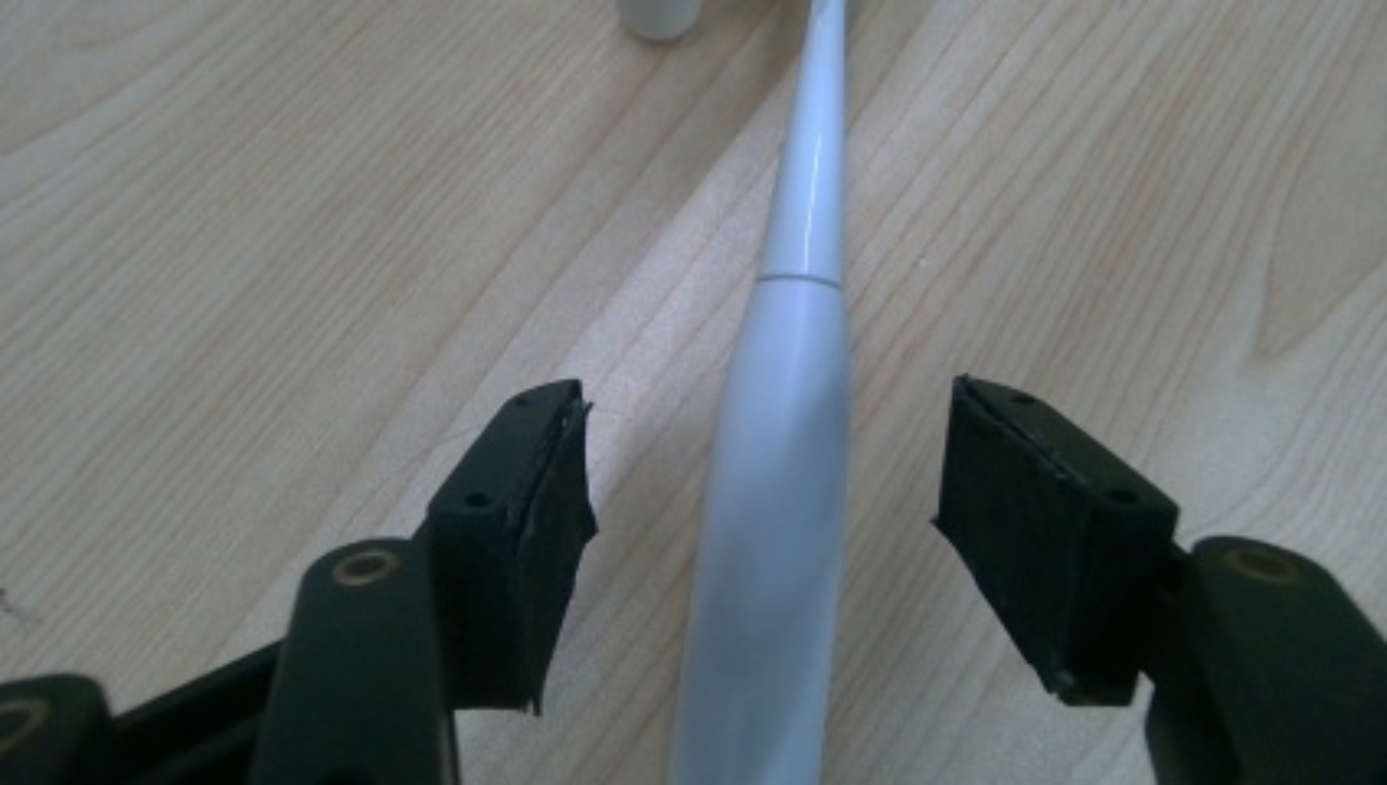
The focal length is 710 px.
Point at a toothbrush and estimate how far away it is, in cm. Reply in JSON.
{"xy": [763, 606], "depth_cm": 11.9}
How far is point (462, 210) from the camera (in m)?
0.14
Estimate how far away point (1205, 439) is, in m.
0.14
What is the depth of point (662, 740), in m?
0.13
